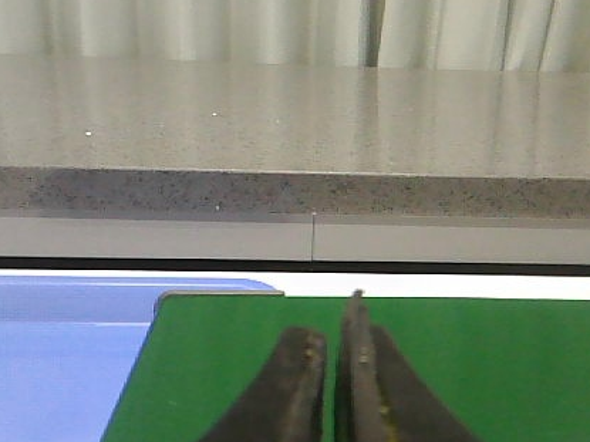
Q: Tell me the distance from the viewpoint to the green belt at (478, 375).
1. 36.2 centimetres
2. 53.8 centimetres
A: 1.
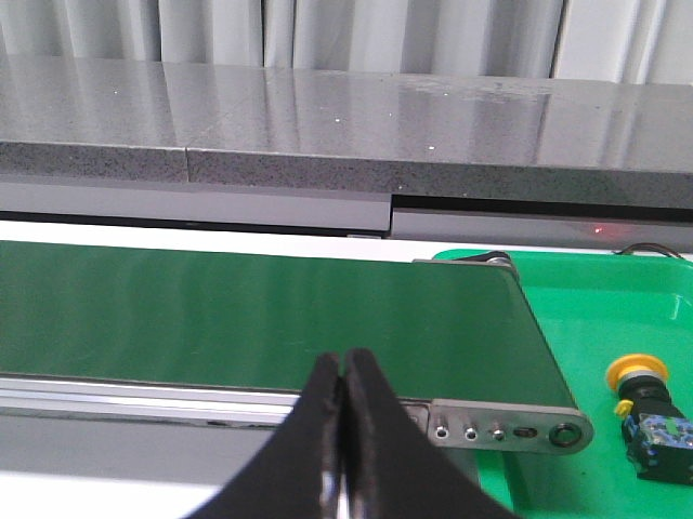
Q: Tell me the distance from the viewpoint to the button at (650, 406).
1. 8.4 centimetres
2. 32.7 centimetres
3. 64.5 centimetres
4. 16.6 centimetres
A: 2.
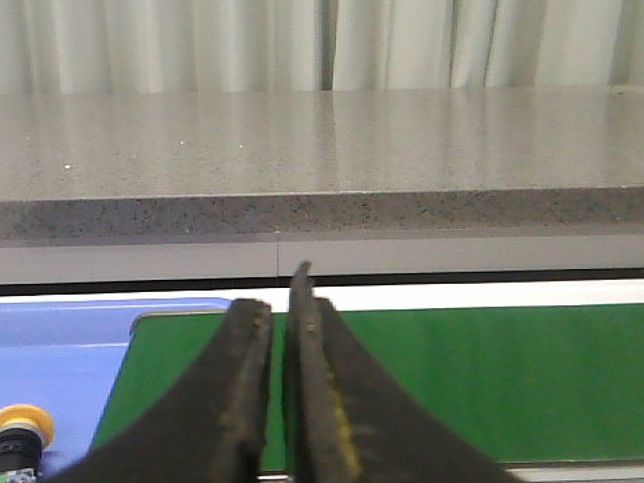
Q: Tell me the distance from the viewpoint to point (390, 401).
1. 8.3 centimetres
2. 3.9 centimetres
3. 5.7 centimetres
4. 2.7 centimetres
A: 1.
